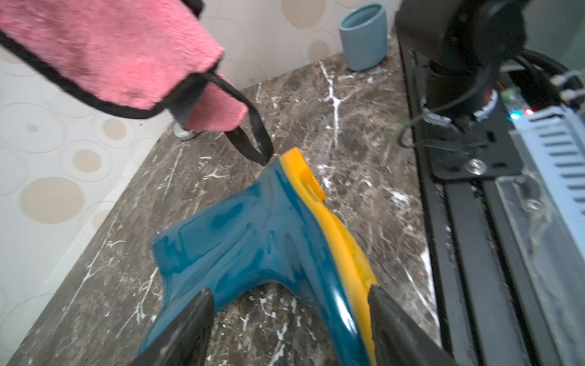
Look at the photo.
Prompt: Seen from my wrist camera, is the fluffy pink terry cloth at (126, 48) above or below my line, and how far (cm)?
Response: up 10.0

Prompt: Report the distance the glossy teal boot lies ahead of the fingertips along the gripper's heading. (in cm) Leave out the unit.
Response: 11.4

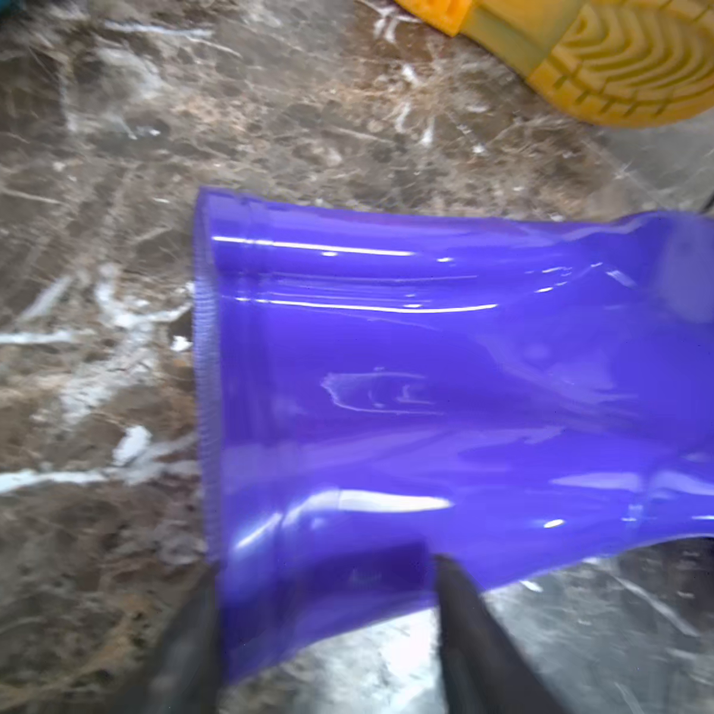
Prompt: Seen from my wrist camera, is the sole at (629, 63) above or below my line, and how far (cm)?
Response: up 12.7

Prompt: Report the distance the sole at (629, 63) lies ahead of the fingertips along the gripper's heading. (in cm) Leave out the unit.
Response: 22.9

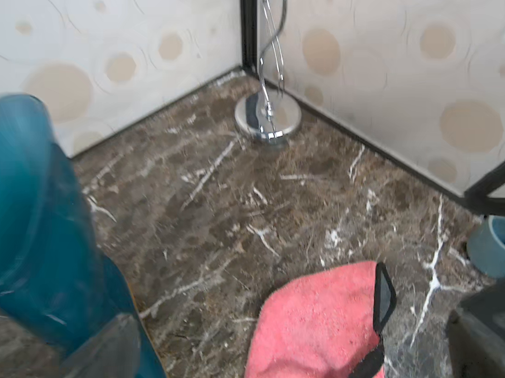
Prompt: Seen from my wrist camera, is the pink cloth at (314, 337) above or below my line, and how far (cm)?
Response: down 26.8

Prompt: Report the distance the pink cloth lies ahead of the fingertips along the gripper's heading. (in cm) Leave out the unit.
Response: 18.1

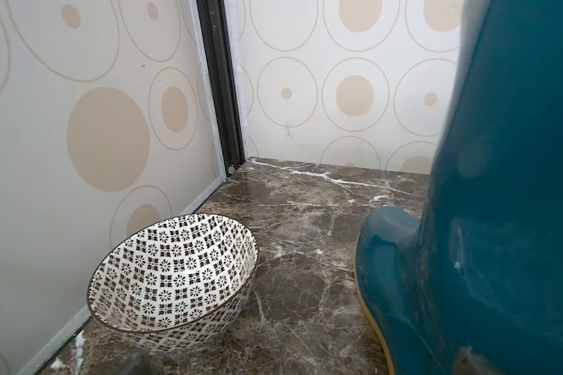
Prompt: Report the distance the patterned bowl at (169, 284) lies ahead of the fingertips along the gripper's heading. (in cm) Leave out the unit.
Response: 14.4

